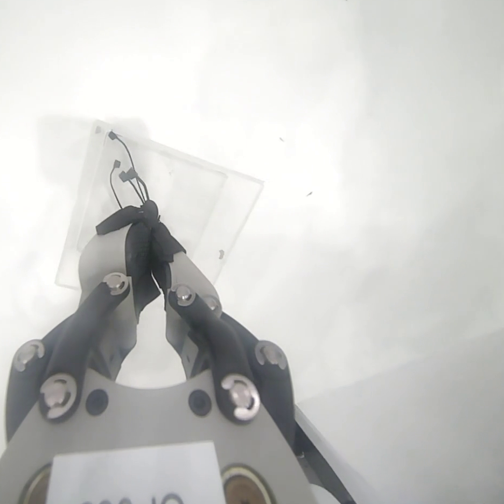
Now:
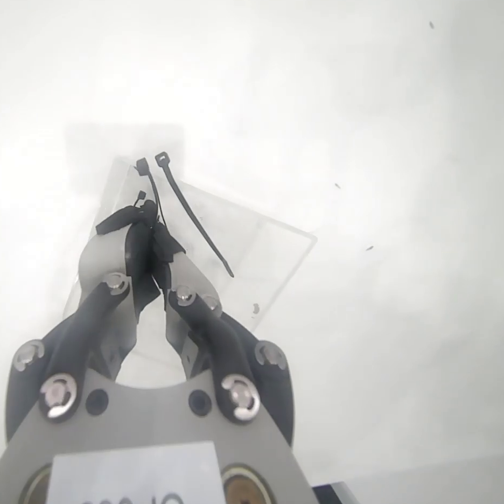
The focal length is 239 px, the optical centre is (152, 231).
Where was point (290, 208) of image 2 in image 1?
[243, 161]
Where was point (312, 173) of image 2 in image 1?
[259, 129]
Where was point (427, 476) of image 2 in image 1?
[361, 386]
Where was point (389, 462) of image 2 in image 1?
[331, 377]
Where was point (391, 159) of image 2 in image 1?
[320, 116]
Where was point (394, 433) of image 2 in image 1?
[334, 351]
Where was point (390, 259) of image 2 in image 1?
[323, 202]
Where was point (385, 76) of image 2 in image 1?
[312, 44]
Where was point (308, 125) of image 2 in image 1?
[254, 86]
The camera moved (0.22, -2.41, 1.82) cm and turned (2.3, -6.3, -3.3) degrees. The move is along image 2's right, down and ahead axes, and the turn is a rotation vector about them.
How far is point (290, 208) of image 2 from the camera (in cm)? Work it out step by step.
In image 1: (243, 161)
Lens distortion: small
Corrected for the turn = (243, 161) rotated by (-2.3, 6.3, 3.3) degrees = (277, 174)
Disparity in y = 174 − 208 = -34 px
Pixels from centre = 174 − 231 = -57 px
Depth = (focal length × move down − pixels from centre × move ahead) / disparity = (239 × (-2.41) − (-57) × 1.82) / (-34) = (-575.99 − (-103.74)) / (-34) = -472.25 / (-34) = 13.9 cm
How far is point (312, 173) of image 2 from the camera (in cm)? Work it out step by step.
In image 1: (259, 129)
Lens distortion: small
Corrected for the turn = (259, 129) rotated by (-2.3, 6.3, 3.3) degrees = (296, 142)
Disparity in y = 142 − 173 = -31 px
Pixels from centre = 142 − 231 = -89 px
Depth = (focal length × move down − pixels from centre × move ahead) / disparity = (239 × (-2.41) − (-89) × 1.82) / (-31) = (-575.99 − (-161.98)) / (-31) = -414.01 / (-31) = 13.4 cm
